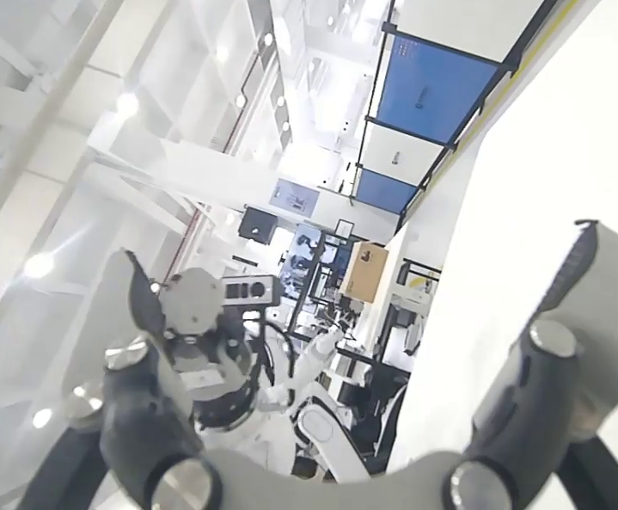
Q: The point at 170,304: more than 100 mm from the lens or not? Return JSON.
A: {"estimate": true}
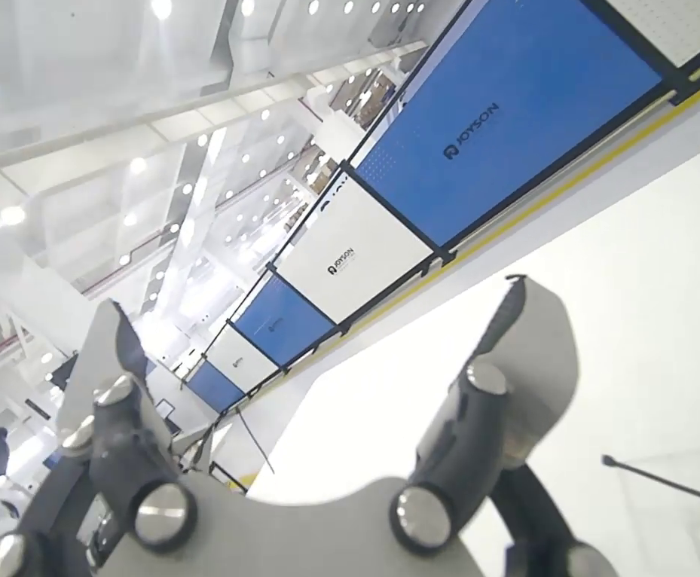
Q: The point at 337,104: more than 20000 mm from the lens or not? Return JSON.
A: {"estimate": false}
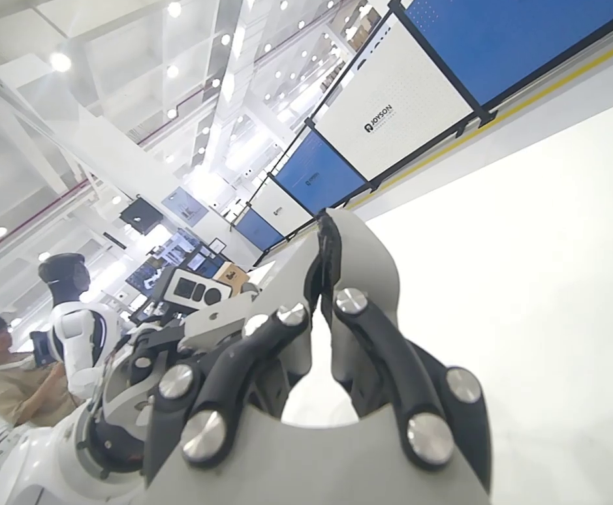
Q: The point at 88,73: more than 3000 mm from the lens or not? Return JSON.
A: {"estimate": true}
